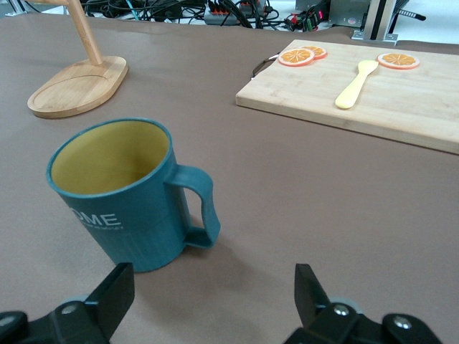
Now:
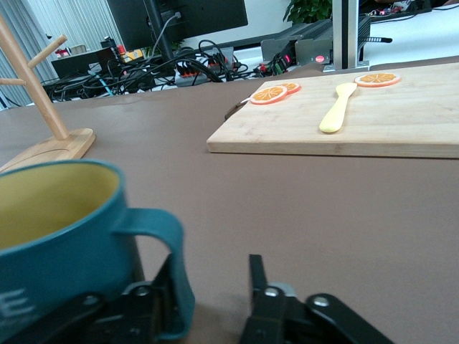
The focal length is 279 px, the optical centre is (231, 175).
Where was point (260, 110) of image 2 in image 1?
[286, 71]
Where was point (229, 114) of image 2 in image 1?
[256, 69]
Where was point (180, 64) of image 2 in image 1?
[212, 0]
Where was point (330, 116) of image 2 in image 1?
[347, 93]
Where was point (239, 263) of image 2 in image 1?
[255, 200]
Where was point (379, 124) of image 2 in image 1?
[385, 108]
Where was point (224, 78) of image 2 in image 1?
[253, 23]
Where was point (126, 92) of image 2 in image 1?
[152, 18]
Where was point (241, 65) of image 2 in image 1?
[272, 10]
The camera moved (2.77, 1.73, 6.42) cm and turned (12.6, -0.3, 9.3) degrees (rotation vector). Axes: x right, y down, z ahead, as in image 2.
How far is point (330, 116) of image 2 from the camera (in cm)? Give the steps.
Same point in image 1: (347, 93)
Lens distortion: small
With the camera's turn undone = (347, 93) rotated by (-12.6, 0.3, -9.3) degrees = (334, 139)
Disparity in y = 139 - 116 = 23 px
Pixels from centre = 139 - 175 = -36 px
Depth = (focal length * move down - pixels from centre * move ahead) / disparity = (279 * 1.73 - (-36) * 6.42) / 23 = (482.67 - (-231.12)) / 23 = 713.79 / 23 = 31.0 cm
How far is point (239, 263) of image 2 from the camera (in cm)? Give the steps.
Same point in image 1: (255, 200)
Lens distortion: small
With the camera's turn undone = (255, 200) rotated by (-12.6, 0.3, -9.3) degrees = (267, 259)
Disparity in x = 267 - 239 = 28 px
Pixels from centre = 267 - 231 = 36 px
Depth = (focal length * move right - pixels from centre * move ahead) / disparity = (279 * 2.77 - 36 * 6.42) / 28 = (772.83 - 231.12) / 28 = 541.71 / 28 = 19.3 cm
